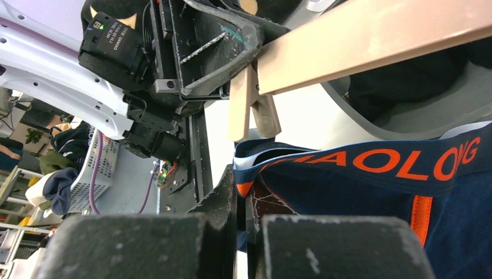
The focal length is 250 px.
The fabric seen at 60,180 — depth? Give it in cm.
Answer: about 69.1 cm
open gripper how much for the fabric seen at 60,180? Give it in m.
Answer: about 0.072 m
